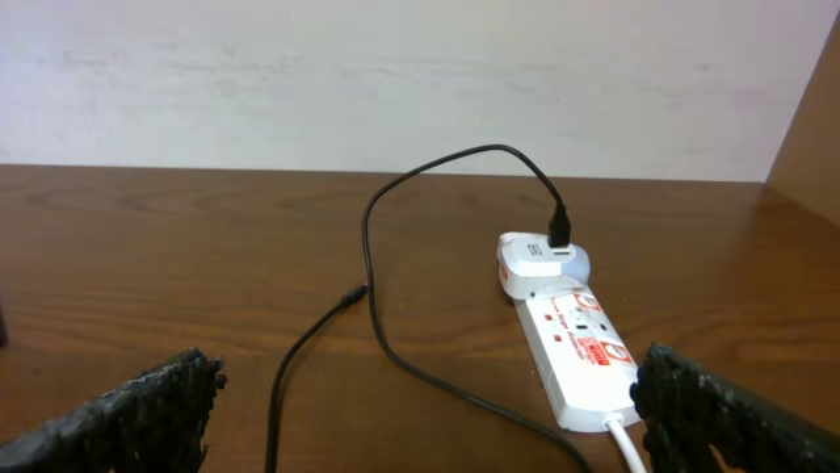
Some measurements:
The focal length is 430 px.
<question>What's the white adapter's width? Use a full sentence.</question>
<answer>The white adapter is approximately 63 millimetres in width.</answer>
